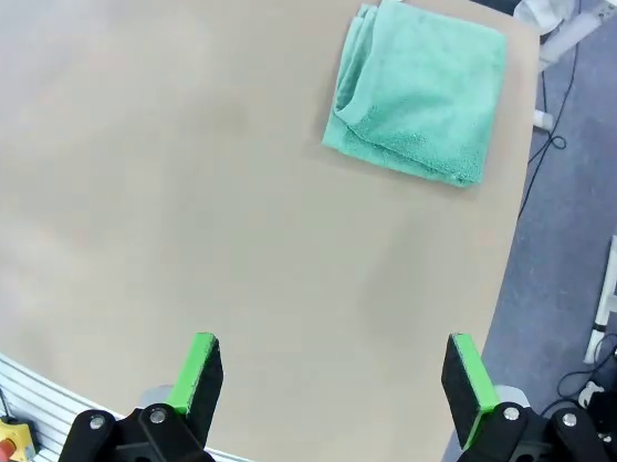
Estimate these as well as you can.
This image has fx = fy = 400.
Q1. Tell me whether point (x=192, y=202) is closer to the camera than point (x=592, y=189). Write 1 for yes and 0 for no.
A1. 1

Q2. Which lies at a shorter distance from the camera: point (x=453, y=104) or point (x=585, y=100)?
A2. Point (x=453, y=104).

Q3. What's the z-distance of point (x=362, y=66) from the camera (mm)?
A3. 397 mm.

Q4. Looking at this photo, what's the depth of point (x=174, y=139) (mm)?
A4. 424 mm.

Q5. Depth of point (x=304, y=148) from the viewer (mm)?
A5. 416 mm.

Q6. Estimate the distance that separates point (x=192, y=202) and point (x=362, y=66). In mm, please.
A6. 232 mm.

